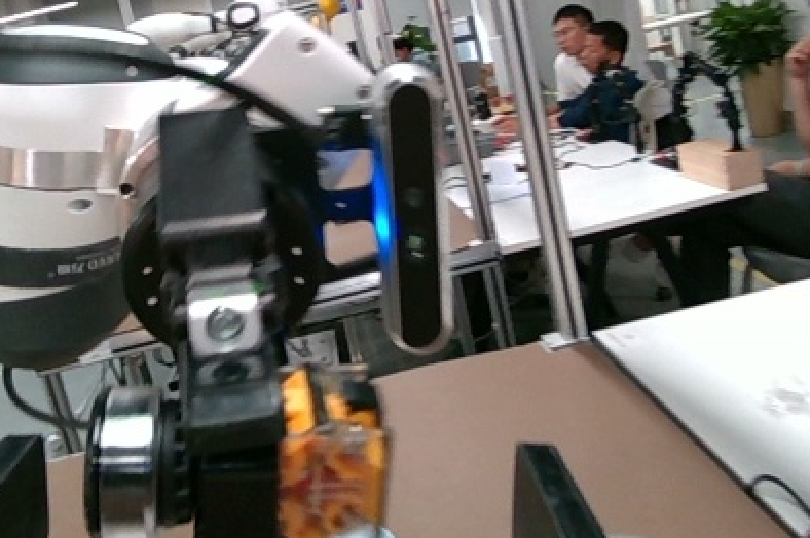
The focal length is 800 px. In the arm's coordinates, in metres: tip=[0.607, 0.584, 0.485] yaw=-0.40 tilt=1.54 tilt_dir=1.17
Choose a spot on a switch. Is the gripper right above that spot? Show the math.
Switch: at (325, 465)
Spot straight below the gripper: below the picture
Gap right in the picture ≈ -0.004 m
Gap up in the picture ≈ 0.087 m
Picture right, in the arm's axes = (cos(yaw), sin(yaw)) = (cos(-0.40), sin(-0.40)) = (0.921, -0.389)
Picture up, in the arm's axes = (-sin(yaw), cos(yaw)) = (0.389, 0.921)
Move = gap right × picture right + gap up × picture up = -0.004 × (0.921, -0.389) + 0.087 × (0.389, 0.921) = (0.030, 0.082) m
Target = tip + move = (0.607, 0.584) + (0.030, 0.082) = (0.637, 0.666) m
Length of the move = √(0.030² + 0.082²) = 0.087 m
Lined up (within 0.02 m)? 0.087 ≥ 0.02, so no
